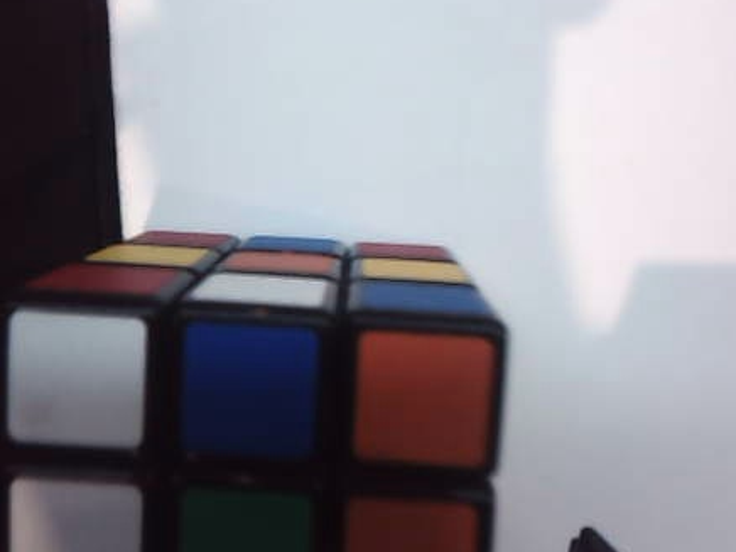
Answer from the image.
Would you say point (669, 350) sits under 70mm away from the camera? nope
Is the distance from the camera to point (368, 409) greater than the distance to point (711, 242)? nope
Q: distance between point (32, 221) and point (80, 407), in mm? 63mm
From where this photo was taken, how far away is point (417, 122), in mm? 137mm
If I'm looking through this camera, how far away is point (677, 98), in mm? 137mm
